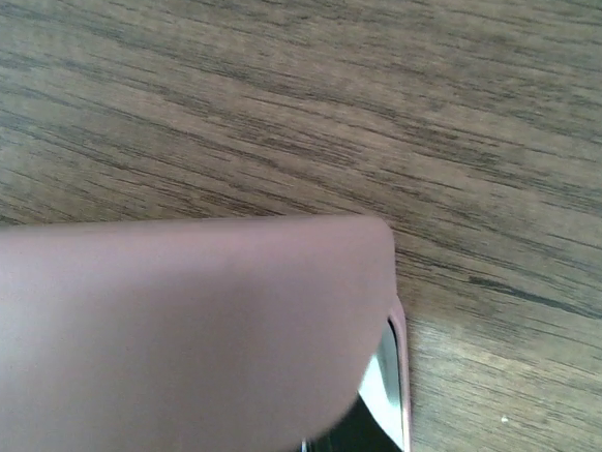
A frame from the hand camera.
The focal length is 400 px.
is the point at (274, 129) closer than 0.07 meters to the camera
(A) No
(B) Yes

(A) No

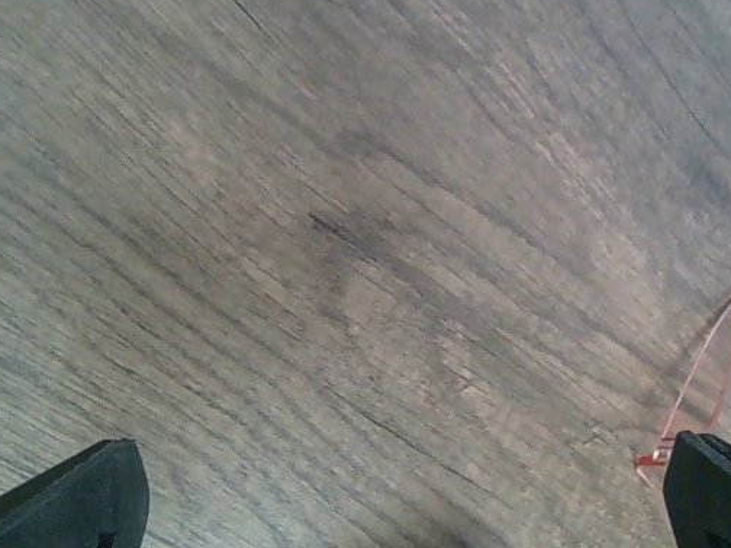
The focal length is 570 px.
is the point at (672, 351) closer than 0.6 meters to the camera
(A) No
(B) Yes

(B) Yes

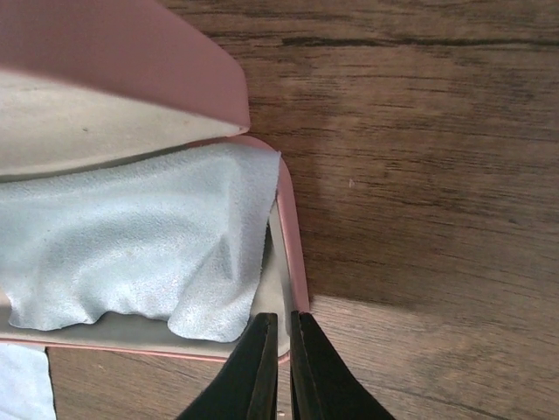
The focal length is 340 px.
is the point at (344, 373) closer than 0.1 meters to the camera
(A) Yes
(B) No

(A) Yes

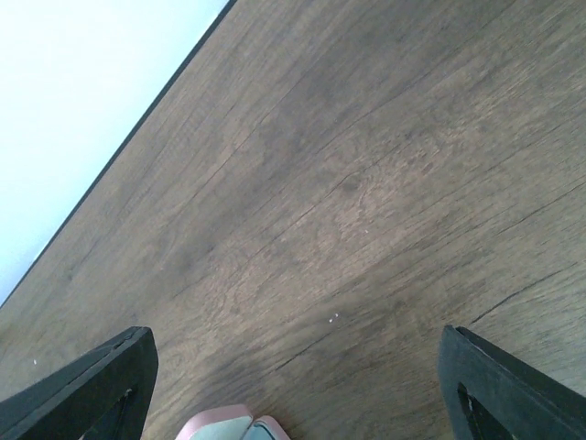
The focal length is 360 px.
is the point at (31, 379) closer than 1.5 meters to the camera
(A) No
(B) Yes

(B) Yes

